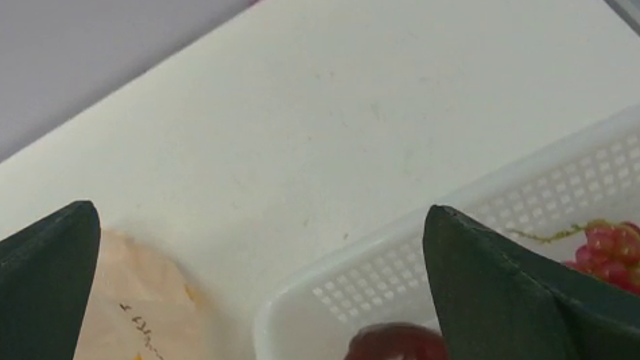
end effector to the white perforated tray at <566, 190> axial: 152 millimeters
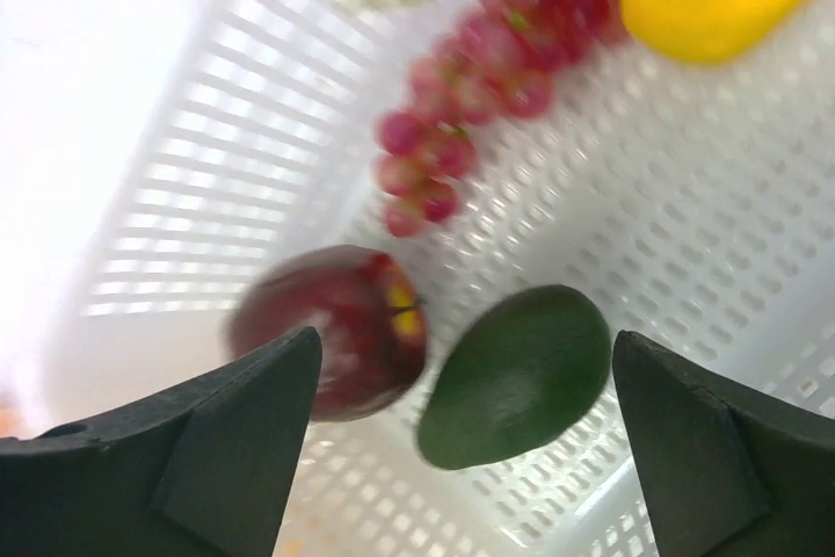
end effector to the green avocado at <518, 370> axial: 12 millimeters
